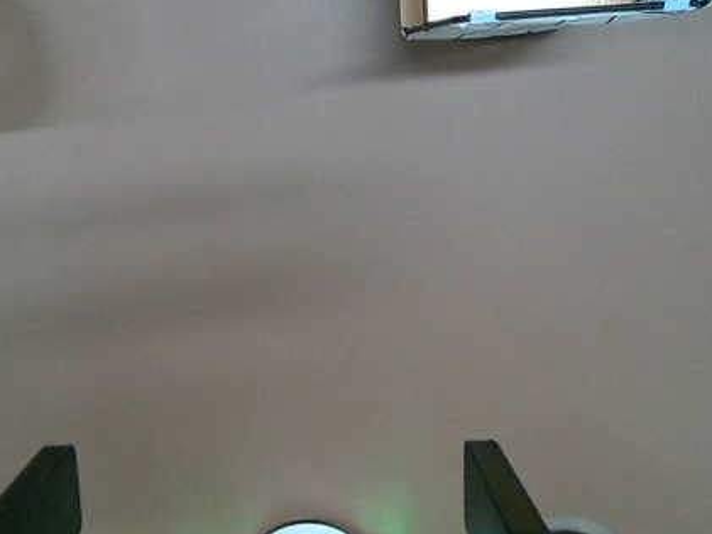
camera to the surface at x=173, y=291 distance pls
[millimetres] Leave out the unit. 701
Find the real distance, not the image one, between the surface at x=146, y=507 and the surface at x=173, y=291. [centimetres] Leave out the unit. 28
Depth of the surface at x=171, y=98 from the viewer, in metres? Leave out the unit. 0.64
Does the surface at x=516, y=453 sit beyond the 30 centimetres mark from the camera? yes
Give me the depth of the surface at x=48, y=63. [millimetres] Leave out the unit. 617
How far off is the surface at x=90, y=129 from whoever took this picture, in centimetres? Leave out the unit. 64
